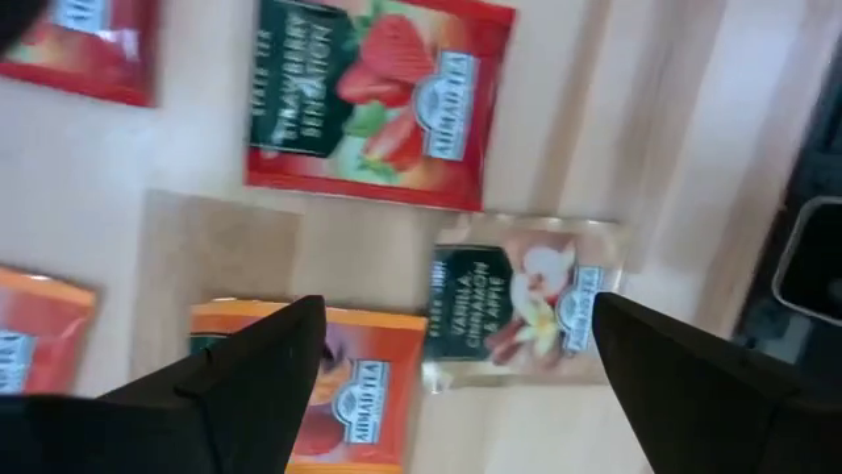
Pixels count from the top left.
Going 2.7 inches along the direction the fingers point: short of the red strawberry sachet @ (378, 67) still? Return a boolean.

false

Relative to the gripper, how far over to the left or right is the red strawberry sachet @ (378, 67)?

left: 0.9 inches

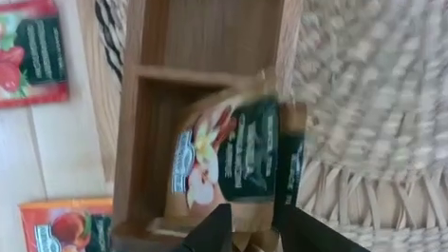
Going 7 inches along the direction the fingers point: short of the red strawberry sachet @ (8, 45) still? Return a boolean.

false

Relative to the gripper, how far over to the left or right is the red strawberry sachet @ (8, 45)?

left: 6.0 inches

